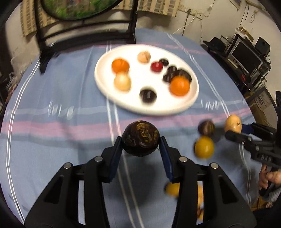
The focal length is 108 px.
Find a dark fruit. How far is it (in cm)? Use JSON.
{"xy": [140, 140], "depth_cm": 10.7}
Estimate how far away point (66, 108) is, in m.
0.185
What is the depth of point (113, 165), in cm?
7.6
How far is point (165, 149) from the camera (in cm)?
9.5
